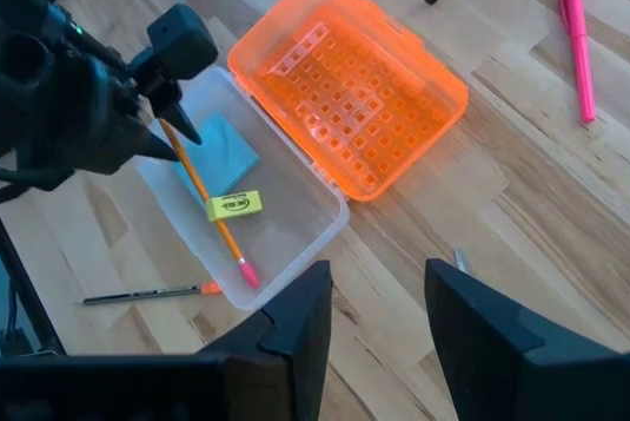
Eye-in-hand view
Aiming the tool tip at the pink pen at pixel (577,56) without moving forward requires 0.186 m to the right and 0.065 m up.
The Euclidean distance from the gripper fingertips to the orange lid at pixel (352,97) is 0.293 m.
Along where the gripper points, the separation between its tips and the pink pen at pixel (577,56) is 0.255 m.
